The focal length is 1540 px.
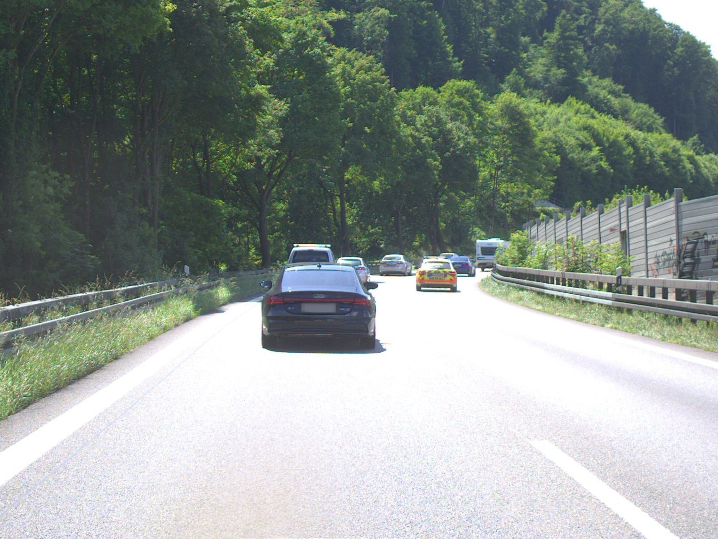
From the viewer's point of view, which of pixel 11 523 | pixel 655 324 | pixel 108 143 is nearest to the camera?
pixel 11 523

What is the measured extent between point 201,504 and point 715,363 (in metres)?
14.7

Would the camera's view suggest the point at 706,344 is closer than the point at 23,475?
No

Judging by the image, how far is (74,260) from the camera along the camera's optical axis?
4634 cm

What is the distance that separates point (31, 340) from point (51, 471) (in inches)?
222

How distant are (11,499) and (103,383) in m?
8.69

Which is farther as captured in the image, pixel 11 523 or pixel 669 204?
pixel 669 204

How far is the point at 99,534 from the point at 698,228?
3243 cm

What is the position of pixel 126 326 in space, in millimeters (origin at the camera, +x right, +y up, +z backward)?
(-3407, -832, -22554)

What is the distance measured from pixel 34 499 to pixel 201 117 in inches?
2550

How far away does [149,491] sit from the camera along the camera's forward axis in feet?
32.0

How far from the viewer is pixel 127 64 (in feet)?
200

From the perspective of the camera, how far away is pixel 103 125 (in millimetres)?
66919

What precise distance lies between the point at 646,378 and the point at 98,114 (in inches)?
1591

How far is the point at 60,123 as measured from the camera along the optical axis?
5644 centimetres

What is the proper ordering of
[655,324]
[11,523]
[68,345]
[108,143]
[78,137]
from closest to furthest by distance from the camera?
[11,523]
[68,345]
[655,324]
[78,137]
[108,143]

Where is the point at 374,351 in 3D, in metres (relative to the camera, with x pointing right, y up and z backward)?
(0.24, -1.29, -24.47)

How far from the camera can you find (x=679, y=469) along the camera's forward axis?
11.2 metres

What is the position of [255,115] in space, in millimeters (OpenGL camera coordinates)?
(-4688, 6925, -69832)

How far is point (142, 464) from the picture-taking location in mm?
11192

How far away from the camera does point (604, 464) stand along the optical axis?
37.5 feet

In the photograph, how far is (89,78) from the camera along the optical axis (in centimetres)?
5690

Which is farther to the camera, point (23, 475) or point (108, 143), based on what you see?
point (108, 143)
